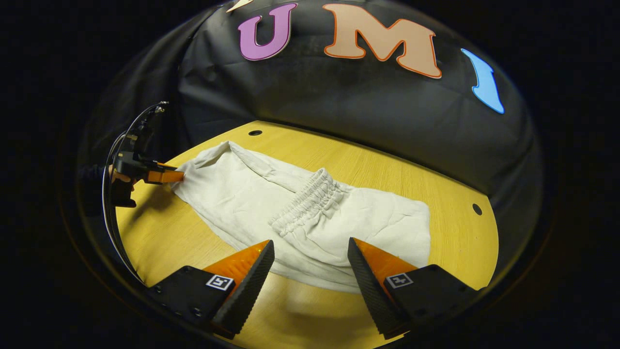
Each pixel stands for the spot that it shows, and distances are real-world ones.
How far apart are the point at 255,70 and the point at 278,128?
325 millimetres

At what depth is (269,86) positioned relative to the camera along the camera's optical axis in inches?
19.21

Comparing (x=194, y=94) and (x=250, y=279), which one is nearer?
(x=250, y=279)

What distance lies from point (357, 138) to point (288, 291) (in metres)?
0.522

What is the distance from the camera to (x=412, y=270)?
0.236 ft

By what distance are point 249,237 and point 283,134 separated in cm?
48.5

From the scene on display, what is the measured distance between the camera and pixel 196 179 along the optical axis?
328 mm

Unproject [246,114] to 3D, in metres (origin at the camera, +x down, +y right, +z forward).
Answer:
(-0.339, -0.303, 0.626)

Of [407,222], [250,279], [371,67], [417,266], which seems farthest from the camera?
[371,67]

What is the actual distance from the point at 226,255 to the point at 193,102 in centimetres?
90.3

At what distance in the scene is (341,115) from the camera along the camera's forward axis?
465mm

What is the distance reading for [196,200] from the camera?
27.9 centimetres

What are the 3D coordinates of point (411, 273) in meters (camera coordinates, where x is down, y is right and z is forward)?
(0.068, 0.064, 0.064)

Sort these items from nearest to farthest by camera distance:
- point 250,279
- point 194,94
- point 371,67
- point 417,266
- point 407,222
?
point 250,279, point 417,266, point 407,222, point 371,67, point 194,94

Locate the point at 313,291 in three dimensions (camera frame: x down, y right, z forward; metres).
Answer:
(0.179, 0.004, 0.162)

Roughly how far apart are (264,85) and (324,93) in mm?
253

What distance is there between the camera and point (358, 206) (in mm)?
257

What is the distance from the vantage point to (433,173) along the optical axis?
0.411m

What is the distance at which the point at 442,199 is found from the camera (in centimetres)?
30.9

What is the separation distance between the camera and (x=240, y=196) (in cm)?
30.0

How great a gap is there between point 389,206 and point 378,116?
31.8cm

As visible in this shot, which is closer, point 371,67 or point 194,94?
point 371,67

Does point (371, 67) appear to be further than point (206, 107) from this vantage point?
No
